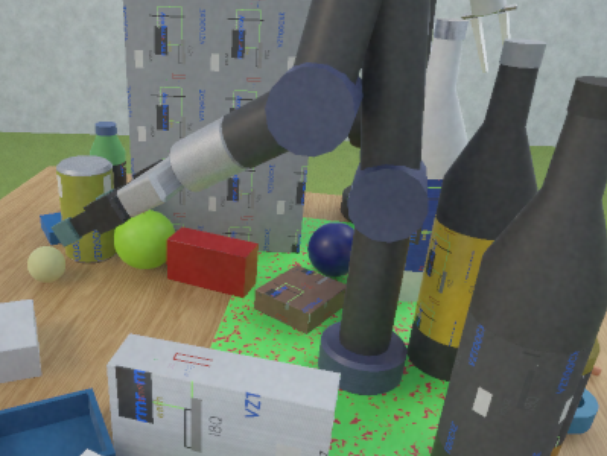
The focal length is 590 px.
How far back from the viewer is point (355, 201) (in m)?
0.472

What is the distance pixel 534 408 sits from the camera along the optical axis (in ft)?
1.276

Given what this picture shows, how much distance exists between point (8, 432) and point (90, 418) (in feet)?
0.213

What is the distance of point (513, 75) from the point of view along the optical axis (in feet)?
1.583

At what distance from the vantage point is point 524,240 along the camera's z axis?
36.8 cm

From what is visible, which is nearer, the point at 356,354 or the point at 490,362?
the point at 490,362

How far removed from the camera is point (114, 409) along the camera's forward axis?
0.420 meters

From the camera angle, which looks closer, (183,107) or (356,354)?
(356,354)

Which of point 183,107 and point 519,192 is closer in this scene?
point 519,192

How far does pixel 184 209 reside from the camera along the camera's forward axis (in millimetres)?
753

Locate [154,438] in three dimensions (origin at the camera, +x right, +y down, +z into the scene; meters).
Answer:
(-0.110, 0.157, 0.426)

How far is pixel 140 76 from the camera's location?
0.680 metres

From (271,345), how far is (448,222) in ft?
0.691

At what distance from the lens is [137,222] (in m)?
0.685

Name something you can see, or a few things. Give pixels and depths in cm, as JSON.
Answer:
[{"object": "bottle", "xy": [476, 209], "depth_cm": 50.5}, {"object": "ball", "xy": [46, 265], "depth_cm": 64.5}, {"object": "box", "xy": [300, 298], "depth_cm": 63.6}]

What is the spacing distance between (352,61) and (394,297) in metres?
0.209

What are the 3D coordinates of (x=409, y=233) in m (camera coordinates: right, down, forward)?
(0.082, 0.005, 0.476)

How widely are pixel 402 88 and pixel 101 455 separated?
0.345 m
